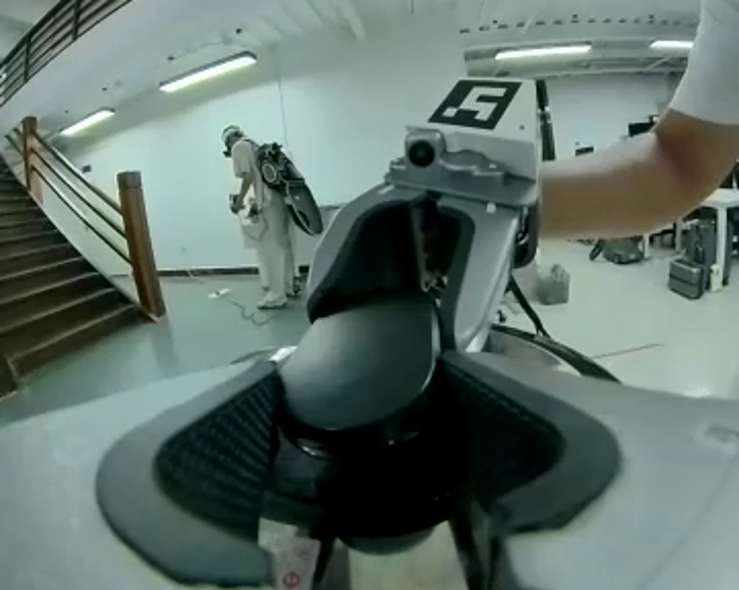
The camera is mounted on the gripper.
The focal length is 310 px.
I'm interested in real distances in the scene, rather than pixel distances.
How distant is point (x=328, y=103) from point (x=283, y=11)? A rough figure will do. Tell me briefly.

approx 102 cm

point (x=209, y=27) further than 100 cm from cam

yes

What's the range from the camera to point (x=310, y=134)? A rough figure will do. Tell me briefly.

About 286 cm from the camera.

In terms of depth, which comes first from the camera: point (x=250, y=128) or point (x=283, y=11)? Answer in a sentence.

Point (x=283, y=11) is closest.

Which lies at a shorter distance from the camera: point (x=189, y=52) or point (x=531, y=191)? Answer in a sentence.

It's point (x=531, y=191).

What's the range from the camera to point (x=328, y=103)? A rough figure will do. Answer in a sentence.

It's roughly 271 cm from the lens.

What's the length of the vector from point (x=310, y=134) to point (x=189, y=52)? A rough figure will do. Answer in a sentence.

I get 165 cm.

